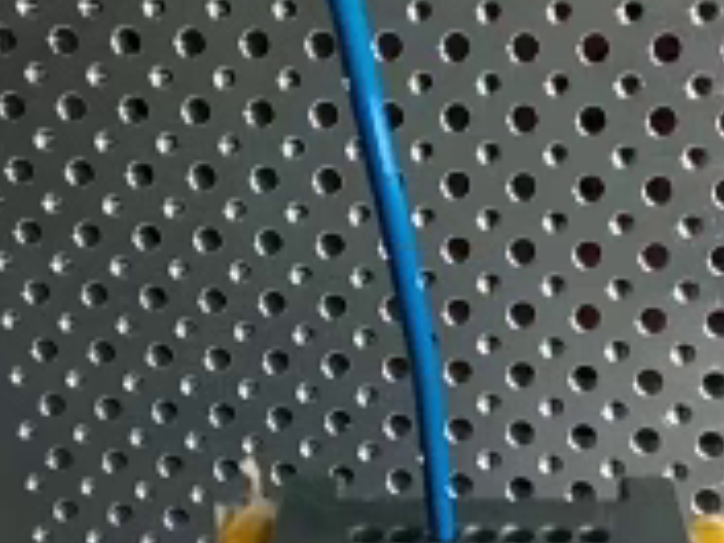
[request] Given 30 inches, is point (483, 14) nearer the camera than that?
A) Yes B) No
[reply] A
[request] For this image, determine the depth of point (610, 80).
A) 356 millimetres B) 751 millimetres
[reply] A
